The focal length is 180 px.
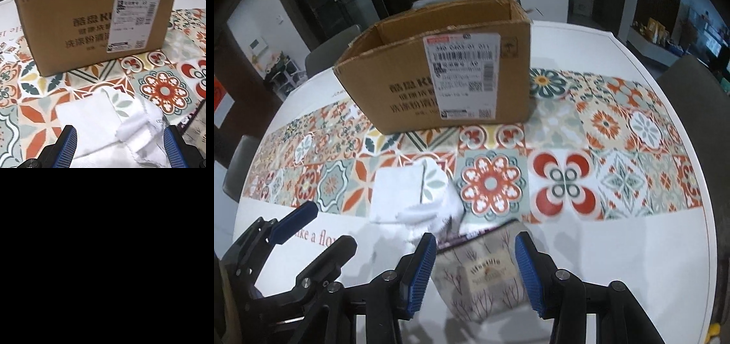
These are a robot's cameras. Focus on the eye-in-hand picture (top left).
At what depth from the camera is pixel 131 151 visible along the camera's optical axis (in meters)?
0.212

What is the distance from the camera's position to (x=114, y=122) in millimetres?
238

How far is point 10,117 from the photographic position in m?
0.245

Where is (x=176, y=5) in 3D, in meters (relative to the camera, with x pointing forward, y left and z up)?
(0.473, -0.217, 0.237)

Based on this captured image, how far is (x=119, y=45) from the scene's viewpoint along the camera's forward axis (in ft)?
0.953

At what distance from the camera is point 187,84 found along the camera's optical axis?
0.278 metres

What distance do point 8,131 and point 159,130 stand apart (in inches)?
8.12

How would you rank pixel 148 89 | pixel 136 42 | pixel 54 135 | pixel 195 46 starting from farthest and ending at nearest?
pixel 195 46 → pixel 136 42 → pixel 148 89 → pixel 54 135

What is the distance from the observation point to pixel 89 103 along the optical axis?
25.8 cm

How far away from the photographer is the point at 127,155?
0.209 metres

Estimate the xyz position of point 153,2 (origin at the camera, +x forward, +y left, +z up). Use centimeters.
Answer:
(24.4, -7.3, 12.2)

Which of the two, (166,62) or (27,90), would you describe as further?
(166,62)

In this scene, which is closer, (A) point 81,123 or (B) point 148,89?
(A) point 81,123

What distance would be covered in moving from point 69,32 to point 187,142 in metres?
0.206

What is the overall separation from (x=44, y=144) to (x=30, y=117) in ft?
0.162

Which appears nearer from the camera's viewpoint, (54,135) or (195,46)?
(54,135)

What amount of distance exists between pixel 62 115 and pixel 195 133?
0.577ft

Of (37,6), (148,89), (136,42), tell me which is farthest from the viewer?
(136,42)

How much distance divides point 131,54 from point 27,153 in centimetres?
23.3

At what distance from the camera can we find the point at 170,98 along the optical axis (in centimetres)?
26.1

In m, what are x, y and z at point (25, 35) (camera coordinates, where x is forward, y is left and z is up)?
(0.226, 0.108, 0.064)

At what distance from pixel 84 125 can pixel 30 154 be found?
83mm

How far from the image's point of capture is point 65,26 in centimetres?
23.2
